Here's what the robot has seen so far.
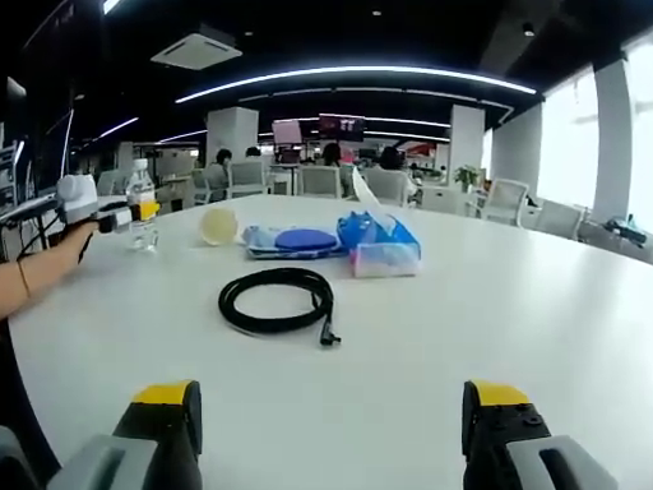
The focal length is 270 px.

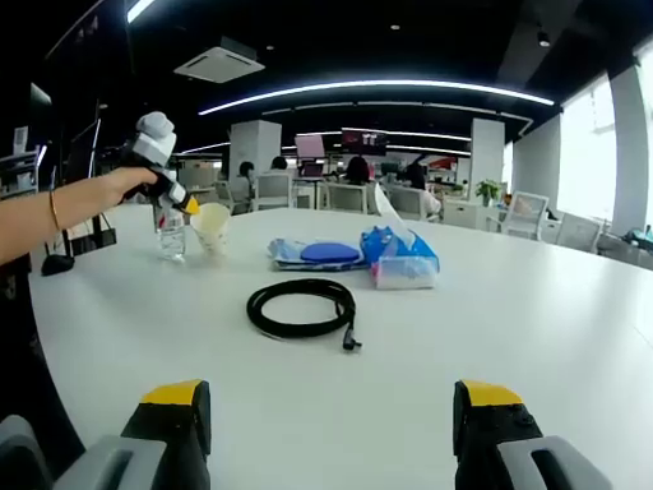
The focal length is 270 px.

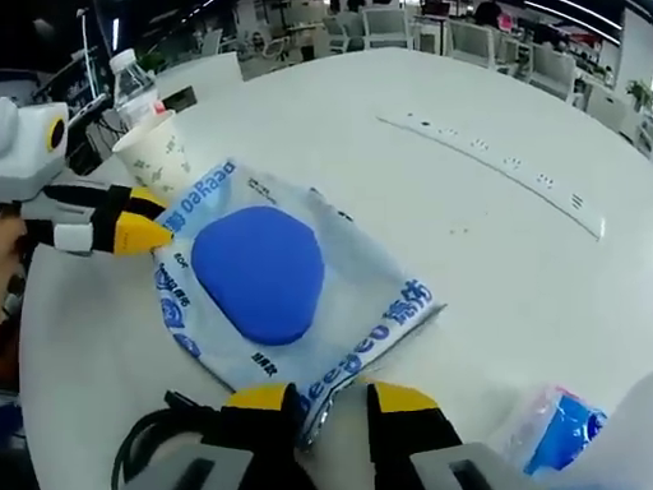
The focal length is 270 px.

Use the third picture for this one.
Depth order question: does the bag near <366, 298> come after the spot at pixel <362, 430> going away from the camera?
yes
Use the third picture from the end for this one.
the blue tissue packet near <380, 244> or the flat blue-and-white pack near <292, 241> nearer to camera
the blue tissue packet
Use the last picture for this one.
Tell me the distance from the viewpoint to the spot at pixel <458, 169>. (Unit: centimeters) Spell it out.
twenty-three centimetres
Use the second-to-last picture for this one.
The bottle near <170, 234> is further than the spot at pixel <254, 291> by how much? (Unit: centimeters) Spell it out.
eleven centimetres
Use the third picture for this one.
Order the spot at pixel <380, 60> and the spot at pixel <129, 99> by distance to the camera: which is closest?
the spot at pixel <129, 99>
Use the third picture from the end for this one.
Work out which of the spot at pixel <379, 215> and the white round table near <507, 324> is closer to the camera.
the white round table near <507, 324>
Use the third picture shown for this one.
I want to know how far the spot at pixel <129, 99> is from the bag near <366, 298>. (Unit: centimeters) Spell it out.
thirty-one centimetres
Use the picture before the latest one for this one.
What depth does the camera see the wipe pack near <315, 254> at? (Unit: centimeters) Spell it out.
forty-nine centimetres
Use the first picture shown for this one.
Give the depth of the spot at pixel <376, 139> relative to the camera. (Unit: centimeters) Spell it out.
five hundred seventy-two centimetres
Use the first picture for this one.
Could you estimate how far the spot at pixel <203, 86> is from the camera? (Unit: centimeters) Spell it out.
four hundred seventeen centimetres
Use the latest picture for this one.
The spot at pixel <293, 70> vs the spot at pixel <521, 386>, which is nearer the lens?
the spot at pixel <521, 386>
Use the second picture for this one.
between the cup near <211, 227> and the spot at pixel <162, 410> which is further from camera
the cup near <211, 227>
